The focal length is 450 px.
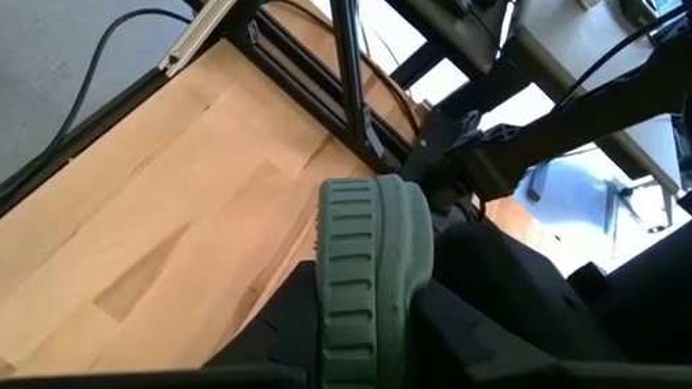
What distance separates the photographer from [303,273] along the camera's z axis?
0.316 ft

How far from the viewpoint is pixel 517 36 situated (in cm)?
74.0

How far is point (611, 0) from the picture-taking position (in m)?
1.105

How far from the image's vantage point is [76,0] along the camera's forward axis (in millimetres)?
1360

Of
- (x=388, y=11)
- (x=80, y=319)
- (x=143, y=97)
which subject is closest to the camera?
(x=80, y=319)

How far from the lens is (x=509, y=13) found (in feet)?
2.931

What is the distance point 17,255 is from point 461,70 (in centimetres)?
71.1

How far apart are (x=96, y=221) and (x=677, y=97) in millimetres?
502

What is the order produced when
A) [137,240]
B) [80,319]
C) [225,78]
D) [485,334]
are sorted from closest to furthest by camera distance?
1. [485,334]
2. [80,319]
3. [137,240]
4. [225,78]

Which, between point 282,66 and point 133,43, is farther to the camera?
point 282,66

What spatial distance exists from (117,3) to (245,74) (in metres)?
1.192

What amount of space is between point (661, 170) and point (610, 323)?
71.7 centimetres

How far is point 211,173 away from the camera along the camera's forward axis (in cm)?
48.1

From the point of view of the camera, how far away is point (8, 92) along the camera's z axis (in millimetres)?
1146

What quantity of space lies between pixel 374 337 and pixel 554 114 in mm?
435

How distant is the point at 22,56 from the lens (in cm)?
120.4

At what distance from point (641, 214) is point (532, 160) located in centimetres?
260.3

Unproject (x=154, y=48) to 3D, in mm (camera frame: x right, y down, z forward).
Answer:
(-223, -169, 504)

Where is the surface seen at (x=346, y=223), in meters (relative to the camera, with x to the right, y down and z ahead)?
(0.000, 0.006, 0.095)

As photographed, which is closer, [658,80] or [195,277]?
[658,80]

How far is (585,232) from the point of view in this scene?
2.259 m

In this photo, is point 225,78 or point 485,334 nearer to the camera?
point 485,334

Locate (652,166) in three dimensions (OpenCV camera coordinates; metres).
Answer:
(0.551, -0.050, 0.831)
